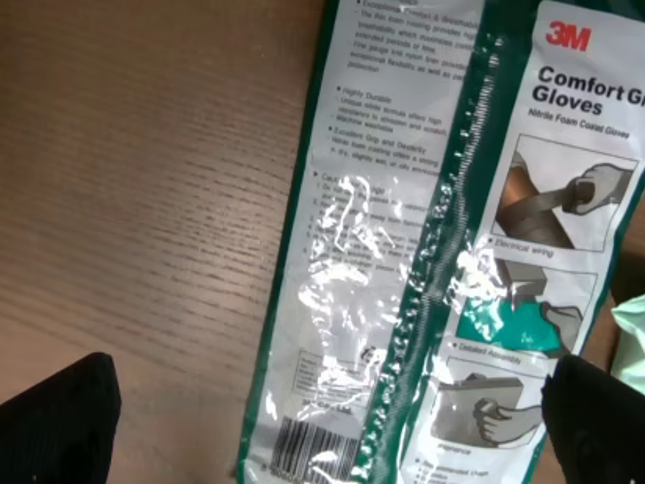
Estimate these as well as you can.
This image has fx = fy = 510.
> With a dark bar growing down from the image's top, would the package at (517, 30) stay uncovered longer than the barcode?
no
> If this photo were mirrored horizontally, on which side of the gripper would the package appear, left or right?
left
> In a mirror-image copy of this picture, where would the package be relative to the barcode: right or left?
left
